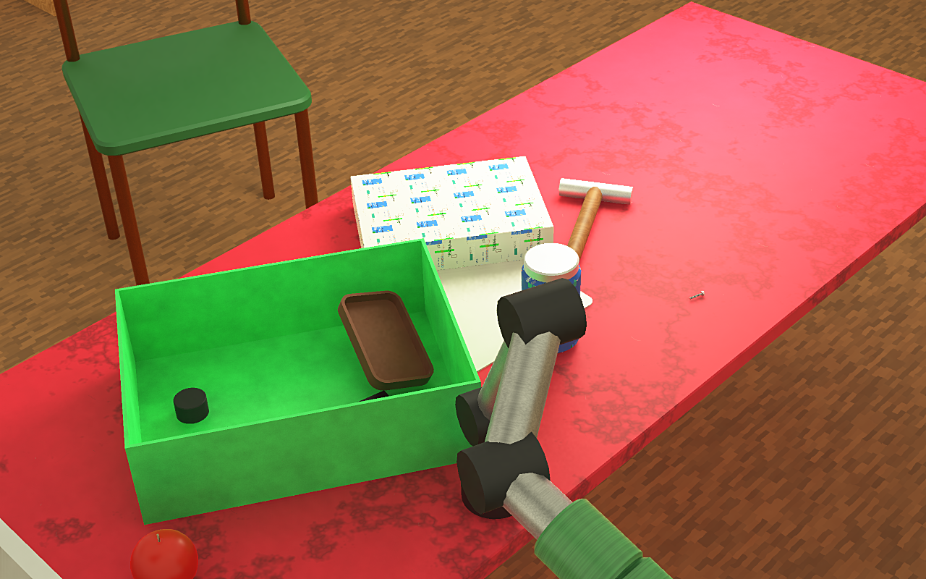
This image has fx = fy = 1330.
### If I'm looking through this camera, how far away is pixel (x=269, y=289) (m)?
1.73 m

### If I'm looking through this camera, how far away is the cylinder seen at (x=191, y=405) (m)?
1.64 m

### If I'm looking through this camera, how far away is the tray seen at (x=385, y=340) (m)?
1.70 m

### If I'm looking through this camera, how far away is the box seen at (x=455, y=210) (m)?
1.92 m

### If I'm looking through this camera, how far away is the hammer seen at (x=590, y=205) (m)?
1.97 m

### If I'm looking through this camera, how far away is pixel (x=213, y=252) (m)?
3.05 m

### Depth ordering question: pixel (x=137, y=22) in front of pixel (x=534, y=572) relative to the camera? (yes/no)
no

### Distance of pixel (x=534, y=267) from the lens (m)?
1.67 m

